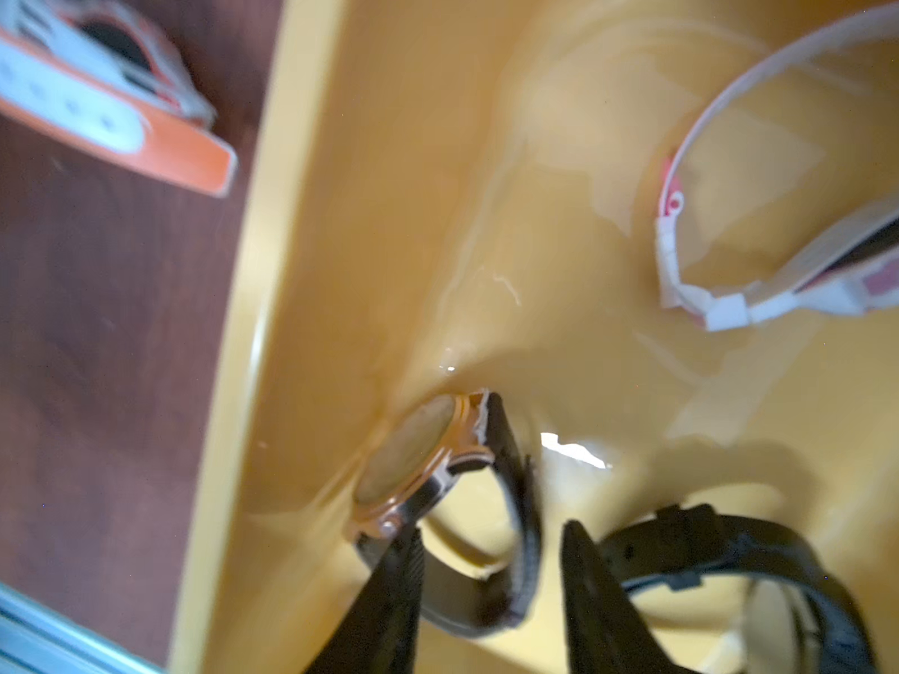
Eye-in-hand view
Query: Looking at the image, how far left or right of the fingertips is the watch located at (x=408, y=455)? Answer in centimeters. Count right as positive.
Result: -2.4
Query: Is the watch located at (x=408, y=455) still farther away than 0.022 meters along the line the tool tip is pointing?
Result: No
